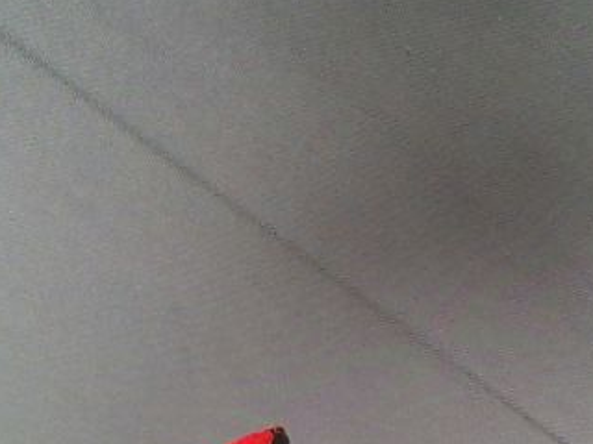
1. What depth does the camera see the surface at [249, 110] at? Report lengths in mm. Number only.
185
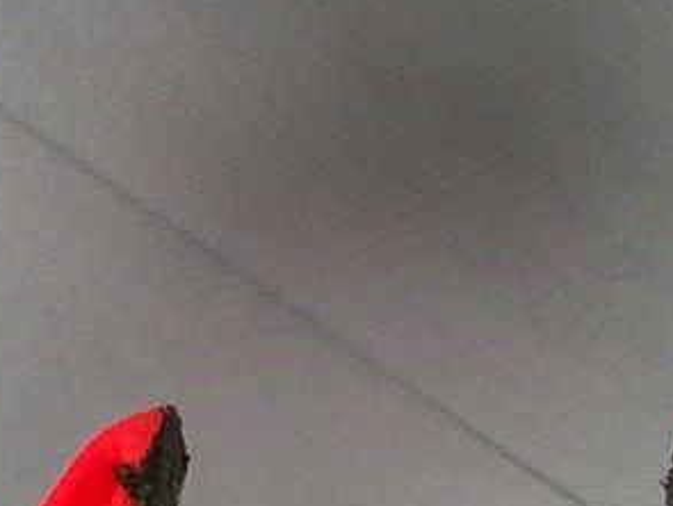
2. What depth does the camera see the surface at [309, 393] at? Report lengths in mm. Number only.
218
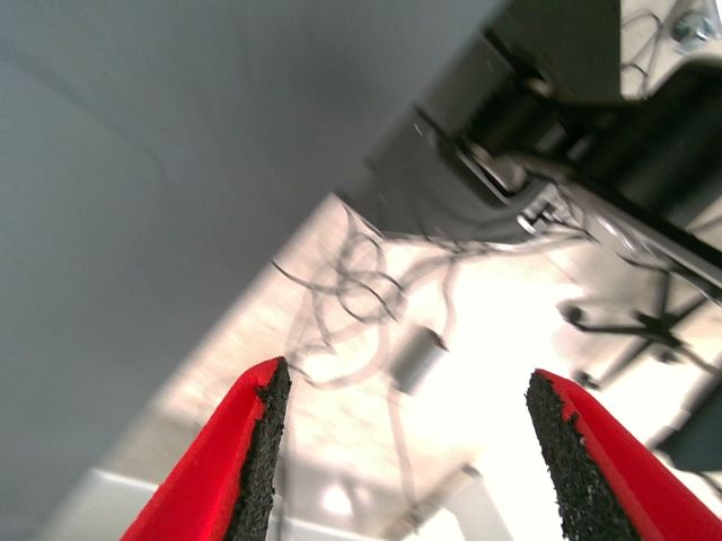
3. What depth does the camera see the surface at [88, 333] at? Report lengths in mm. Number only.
194
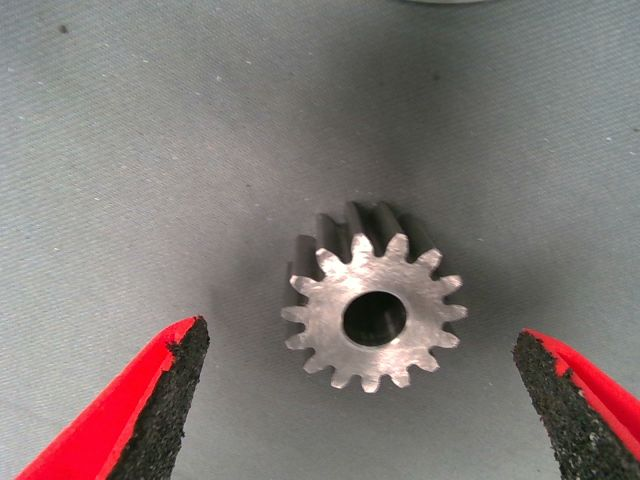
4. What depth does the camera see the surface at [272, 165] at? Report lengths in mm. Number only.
97
